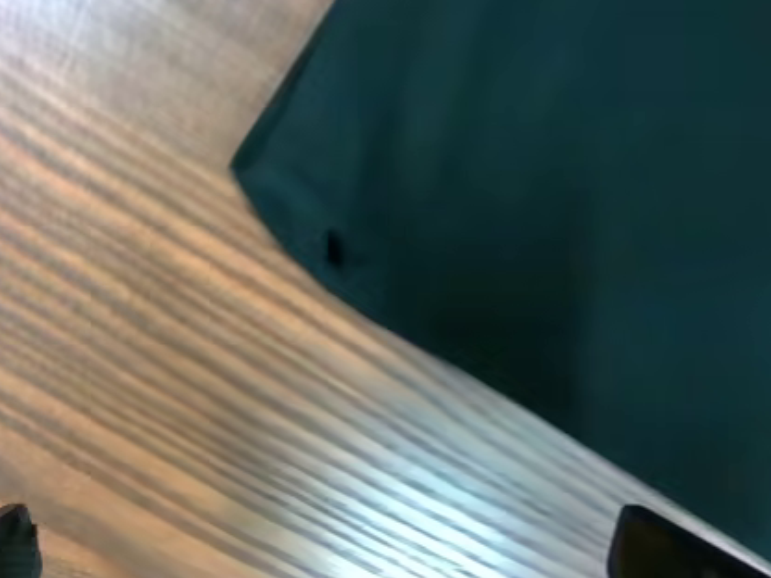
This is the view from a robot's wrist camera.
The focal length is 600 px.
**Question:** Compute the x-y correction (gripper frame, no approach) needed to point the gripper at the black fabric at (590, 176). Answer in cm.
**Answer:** The gripper should go 7.9 centimeters right and 3.3 centimeters up.

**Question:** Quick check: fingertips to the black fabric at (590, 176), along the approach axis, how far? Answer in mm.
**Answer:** About 111 millimeters along the axis.

